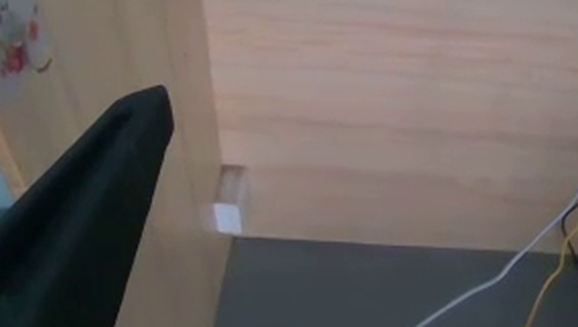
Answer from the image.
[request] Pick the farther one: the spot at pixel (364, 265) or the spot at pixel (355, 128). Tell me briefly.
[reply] The spot at pixel (364, 265), I'd say.
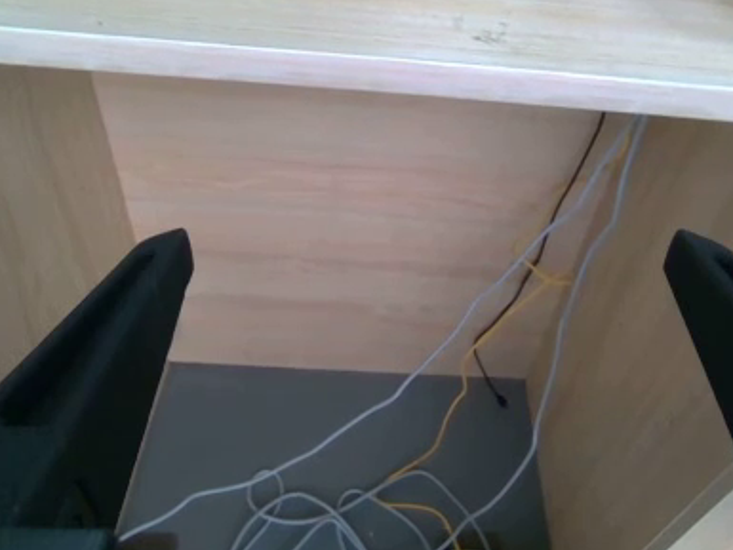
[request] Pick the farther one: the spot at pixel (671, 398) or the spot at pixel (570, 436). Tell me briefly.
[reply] The spot at pixel (570, 436), I'd say.
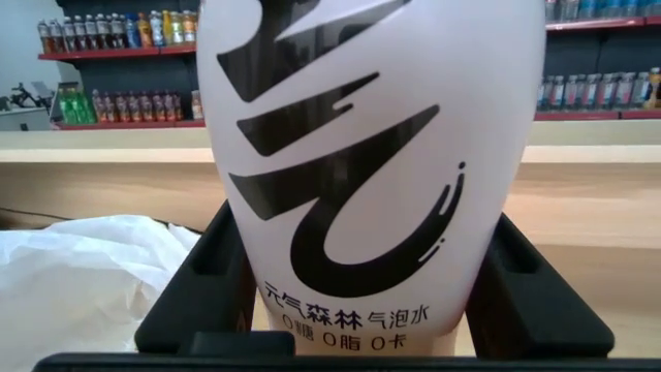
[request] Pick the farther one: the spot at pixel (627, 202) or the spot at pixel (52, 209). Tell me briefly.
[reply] The spot at pixel (52, 209), I'd say.
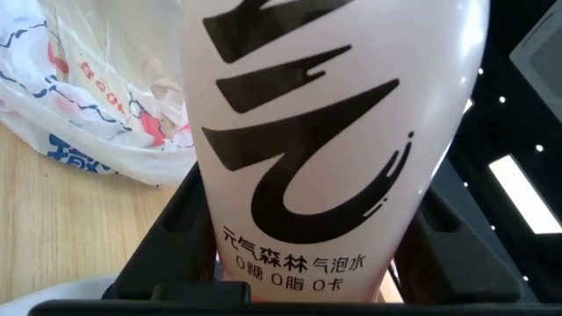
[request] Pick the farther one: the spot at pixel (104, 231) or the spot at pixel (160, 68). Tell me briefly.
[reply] The spot at pixel (160, 68), I'd say.
